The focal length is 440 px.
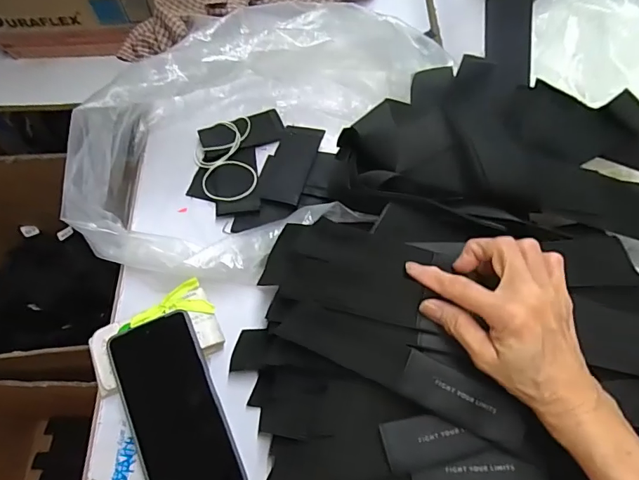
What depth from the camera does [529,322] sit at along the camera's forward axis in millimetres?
309

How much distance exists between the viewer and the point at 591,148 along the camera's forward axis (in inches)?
16.48

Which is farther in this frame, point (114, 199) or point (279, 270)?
point (114, 199)

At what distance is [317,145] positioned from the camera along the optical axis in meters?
0.52

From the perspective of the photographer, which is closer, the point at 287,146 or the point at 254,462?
the point at 254,462

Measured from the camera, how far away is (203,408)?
0.38 metres

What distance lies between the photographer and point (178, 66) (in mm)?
405

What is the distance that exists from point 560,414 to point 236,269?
11.17 inches

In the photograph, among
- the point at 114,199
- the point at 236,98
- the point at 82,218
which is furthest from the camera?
the point at 236,98

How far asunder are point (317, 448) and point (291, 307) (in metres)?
0.12

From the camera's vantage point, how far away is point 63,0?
2.138 feet

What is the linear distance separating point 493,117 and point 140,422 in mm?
425

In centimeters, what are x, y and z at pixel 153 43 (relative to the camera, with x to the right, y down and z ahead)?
(-22.9, -27.0, 59.8)

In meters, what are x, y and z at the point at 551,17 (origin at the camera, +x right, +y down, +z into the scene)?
(0.229, -0.221, 0.462)

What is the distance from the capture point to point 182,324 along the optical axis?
405 millimetres

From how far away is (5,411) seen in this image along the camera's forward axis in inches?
34.98

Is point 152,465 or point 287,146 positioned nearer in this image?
point 152,465

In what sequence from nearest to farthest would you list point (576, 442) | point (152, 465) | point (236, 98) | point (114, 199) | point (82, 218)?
point (576, 442) < point (152, 465) < point (82, 218) < point (114, 199) < point (236, 98)

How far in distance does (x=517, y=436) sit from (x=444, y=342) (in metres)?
0.09

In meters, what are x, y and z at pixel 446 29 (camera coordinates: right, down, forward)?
(0.168, -0.281, 0.609)

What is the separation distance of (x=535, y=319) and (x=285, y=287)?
0.616 ft

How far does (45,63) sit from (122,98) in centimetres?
48.8

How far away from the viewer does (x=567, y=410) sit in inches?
12.00
